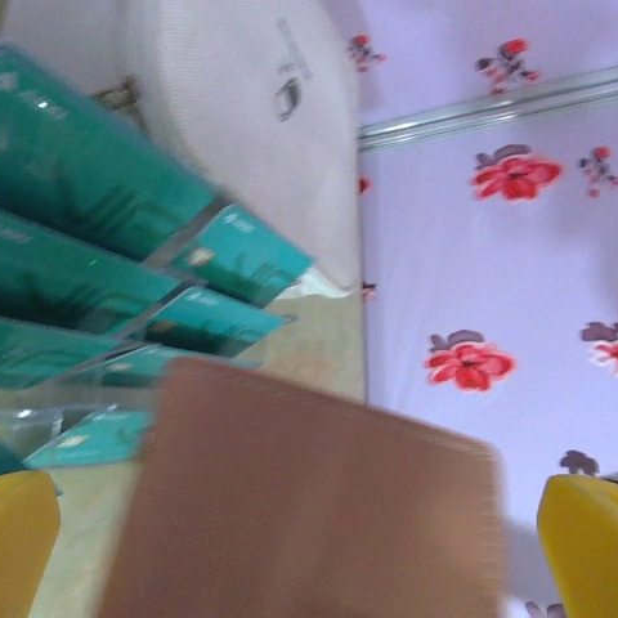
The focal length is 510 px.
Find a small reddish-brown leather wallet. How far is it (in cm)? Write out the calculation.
Pixel: (289, 501)
Edge pixels: (137, 488), (496, 488)
Size in the image = 496 - 137 = 359 px
Physical size ~ 7.4 cm
Distance from the camera = focal length * physical size / size in the image = 510 * 7.4 / 359 = 10.5 cm
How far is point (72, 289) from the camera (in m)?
0.168
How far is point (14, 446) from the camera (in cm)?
21.8
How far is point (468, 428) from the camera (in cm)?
69.2
